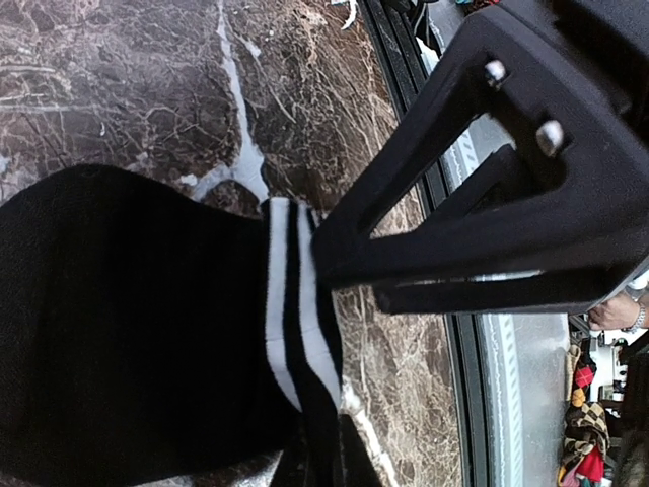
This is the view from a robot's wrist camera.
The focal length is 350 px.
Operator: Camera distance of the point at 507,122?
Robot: I'd estimate 7 cm.
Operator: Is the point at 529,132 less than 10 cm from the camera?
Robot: Yep.
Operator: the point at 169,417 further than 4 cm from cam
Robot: Yep.
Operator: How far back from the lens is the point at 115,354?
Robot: Looks like 7 cm.
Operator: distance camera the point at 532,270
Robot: Its depth is about 6 cm.
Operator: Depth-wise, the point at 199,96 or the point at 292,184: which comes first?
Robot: The point at 199,96 is closer.
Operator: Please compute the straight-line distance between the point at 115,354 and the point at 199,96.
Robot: It comes to 9 cm.
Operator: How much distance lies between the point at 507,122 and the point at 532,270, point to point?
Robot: 4 cm
